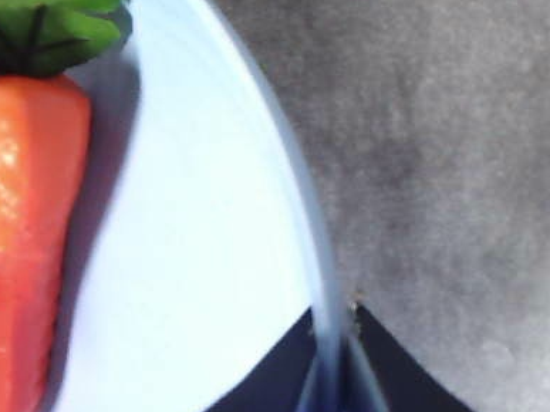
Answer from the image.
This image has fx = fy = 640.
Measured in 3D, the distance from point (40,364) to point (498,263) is 5.5 inches.
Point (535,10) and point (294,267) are 4.2 inches apart.
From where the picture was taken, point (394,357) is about 4.1 inches away.
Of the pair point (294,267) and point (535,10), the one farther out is point (535,10).
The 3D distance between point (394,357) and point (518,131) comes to 4.1 inches.
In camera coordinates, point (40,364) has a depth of 8.0 inches.
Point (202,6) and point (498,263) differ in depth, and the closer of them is point (202,6).
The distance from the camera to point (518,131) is 7.2 inches.
